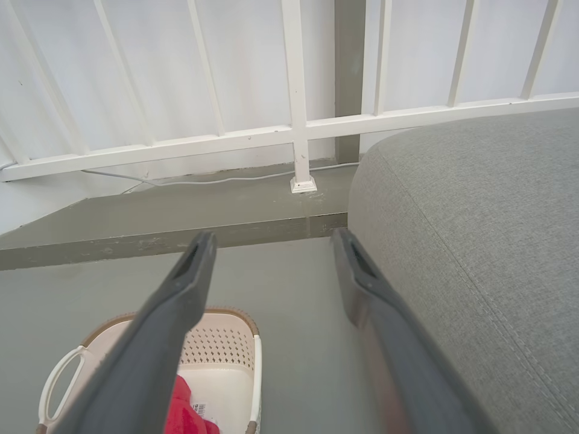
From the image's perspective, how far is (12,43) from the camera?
67.7cm

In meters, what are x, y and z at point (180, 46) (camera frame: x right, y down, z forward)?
(-0.320, -0.503, 0.839)

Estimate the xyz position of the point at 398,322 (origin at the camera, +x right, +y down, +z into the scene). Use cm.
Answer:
(2.6, 2.5, 7.3)

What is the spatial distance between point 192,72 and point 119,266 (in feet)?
2.021

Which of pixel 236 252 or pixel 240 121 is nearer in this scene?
pixel 236 252

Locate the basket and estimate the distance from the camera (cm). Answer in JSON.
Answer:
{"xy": [228, 343], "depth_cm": 49.9}

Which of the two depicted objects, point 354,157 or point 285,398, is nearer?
point 285,398

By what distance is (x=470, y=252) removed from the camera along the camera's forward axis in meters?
0.277

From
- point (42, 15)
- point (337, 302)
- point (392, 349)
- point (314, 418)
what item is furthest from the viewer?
point (42, 15)

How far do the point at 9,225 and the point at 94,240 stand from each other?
33.7cm

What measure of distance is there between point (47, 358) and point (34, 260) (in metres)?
0.361

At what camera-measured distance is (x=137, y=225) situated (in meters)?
0.792

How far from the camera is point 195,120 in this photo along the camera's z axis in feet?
3.166

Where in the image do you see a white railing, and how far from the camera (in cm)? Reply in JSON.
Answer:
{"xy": [300, 129], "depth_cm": 76.4}

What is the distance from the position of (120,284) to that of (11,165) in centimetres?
48.6

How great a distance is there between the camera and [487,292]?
0.248 m

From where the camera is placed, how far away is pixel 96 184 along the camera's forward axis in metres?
0.954

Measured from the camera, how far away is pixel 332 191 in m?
0.842

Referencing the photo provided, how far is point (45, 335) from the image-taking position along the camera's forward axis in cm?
60.6
